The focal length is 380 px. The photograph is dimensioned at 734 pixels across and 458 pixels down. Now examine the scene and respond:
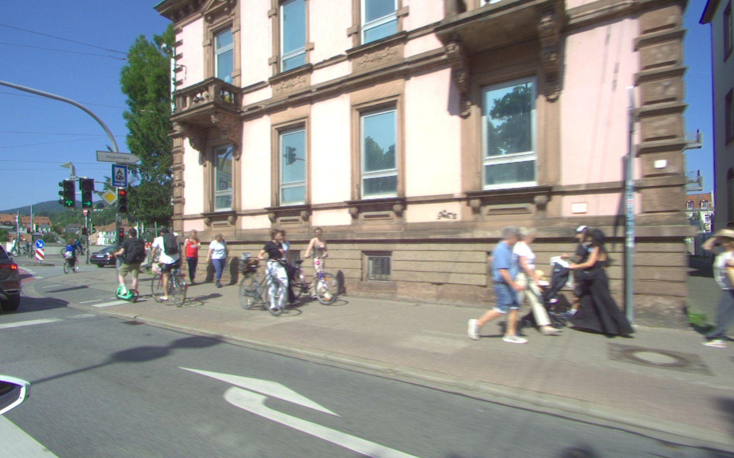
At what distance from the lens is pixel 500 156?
937cm

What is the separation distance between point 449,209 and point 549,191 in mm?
2138

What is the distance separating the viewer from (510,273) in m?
5.42

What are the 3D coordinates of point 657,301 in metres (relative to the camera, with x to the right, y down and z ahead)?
(5.08, 1.22, 6.62)

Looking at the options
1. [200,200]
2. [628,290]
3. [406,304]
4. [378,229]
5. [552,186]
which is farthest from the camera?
[200,200]

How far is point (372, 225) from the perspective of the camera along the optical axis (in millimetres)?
9803

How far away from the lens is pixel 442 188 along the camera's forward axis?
29.2 feet

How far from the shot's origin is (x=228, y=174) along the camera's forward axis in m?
17.0

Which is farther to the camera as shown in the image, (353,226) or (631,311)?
(353,226)

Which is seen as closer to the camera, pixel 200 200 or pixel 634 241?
pixel 634 241

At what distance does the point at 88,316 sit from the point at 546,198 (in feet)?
31.5

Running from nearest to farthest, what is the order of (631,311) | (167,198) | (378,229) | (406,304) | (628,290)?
(631,311) → (628,290) → (406,304) → (378,229) → (167,198)

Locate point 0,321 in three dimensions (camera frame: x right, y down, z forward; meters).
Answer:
(-7.00, 1.71, 7.21)

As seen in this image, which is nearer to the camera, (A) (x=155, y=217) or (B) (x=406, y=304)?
(B) (x=406, y=304)

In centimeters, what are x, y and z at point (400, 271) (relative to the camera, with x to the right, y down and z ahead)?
(81, 102, 938)

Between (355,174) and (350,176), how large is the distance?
8.8 inches

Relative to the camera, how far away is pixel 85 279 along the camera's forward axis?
14787mm

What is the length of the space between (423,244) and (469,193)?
5.25 feet

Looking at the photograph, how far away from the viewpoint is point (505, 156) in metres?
8.25

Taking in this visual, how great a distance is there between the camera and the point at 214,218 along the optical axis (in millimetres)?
13459

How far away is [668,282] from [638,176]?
1857 millimetres

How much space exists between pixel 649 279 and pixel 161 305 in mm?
10122

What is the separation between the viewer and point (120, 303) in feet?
30.5
